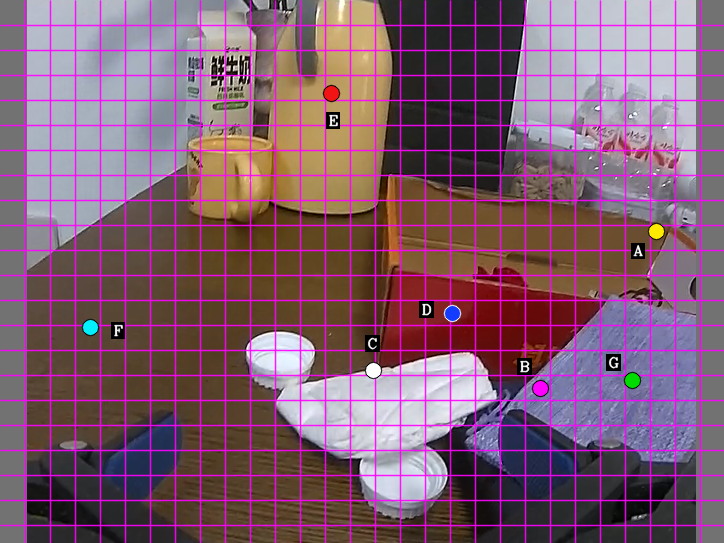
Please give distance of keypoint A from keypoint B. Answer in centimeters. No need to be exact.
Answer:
37 cm
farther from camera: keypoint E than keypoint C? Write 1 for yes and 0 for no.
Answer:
1
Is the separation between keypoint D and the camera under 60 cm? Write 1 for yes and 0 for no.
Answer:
1
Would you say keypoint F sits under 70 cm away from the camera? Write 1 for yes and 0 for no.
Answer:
1
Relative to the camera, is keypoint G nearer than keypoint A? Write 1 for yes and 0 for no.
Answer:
1
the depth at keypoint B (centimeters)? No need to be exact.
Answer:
23 cm
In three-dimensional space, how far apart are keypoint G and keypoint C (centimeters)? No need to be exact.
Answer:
16 cm
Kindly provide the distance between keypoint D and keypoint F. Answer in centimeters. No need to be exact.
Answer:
25 cm
